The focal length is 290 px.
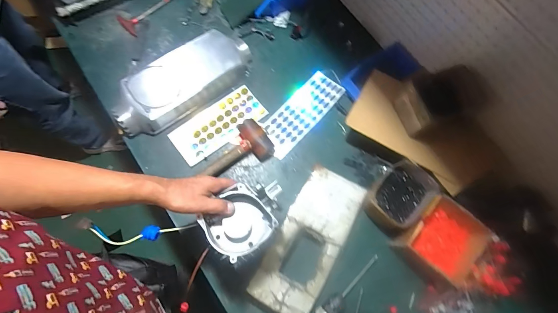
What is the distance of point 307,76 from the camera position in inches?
32.89

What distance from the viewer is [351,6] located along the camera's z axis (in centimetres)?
85.8

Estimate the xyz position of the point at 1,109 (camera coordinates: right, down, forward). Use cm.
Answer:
(-66.7, -11.3, 70.9)

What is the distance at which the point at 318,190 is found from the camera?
69.2 cm

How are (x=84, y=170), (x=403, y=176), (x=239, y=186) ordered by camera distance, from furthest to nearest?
1. (x=403, y=176)
2. (x=239, y=186)
3. (x=84, y=170)

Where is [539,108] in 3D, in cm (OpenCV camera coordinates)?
(51.4, -9.4, 58.2)

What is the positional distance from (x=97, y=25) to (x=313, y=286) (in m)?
0.896

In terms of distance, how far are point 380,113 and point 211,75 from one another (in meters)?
0.429

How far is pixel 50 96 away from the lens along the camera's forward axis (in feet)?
2.962

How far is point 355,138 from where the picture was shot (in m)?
0.779

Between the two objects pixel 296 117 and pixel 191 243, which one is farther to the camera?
pixel 191 243

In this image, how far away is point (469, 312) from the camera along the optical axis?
67.3 centimetres

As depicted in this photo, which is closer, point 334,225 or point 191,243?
point 334,225

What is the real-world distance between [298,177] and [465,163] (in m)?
0.396

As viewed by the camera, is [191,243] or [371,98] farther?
[191,243]

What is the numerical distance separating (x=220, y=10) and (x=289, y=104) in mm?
354

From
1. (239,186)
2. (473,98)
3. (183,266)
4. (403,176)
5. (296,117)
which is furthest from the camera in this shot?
(183,266)

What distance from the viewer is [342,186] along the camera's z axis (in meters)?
0.692

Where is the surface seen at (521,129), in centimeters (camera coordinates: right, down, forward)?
(50.5, -5.6, 61.5)

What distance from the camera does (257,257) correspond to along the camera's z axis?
646 mm

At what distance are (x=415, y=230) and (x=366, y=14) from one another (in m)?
0.597

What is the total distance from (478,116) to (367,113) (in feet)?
0.767

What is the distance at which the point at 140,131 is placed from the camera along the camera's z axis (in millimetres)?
732
